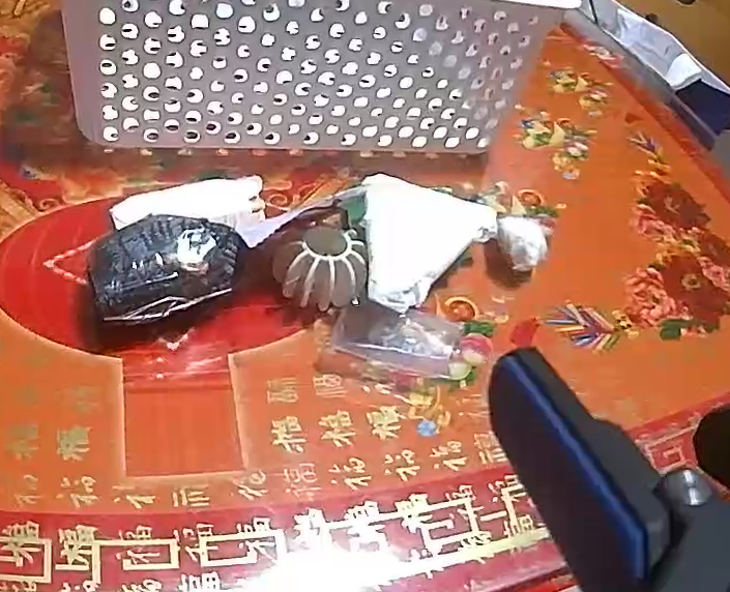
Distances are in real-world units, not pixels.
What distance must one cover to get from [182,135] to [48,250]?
0.10 m

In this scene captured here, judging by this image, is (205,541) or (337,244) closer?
(205,541)

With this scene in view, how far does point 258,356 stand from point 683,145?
1.447 ft

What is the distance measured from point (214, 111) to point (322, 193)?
79 millimetres

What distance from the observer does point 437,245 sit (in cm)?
30.5

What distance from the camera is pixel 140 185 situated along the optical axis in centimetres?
34.0

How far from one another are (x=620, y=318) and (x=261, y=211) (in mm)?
215

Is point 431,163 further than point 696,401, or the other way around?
point 431,163

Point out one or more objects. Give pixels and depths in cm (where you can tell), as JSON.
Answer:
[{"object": "white perforated basket", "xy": [289, 27], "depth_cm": 29.8}, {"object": "clear plastic bag", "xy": [387, 337]}, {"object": "white triangular cloth packet", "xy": [418, 234], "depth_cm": 30.1}, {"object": "small white wad", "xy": [519, 241], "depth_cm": 34.0}]

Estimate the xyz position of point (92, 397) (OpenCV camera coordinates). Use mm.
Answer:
(-111, 46, 251)

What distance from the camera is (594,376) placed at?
0.32 m

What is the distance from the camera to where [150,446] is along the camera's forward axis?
24.4 cm

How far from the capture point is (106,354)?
0.27 m

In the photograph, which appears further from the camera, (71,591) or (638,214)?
(638,214)

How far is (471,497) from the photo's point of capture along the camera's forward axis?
26.4cm

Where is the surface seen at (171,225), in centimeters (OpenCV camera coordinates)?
(-8.3, -3.0, 26.4)

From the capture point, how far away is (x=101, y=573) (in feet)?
0.67

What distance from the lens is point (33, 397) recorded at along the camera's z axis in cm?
24.1
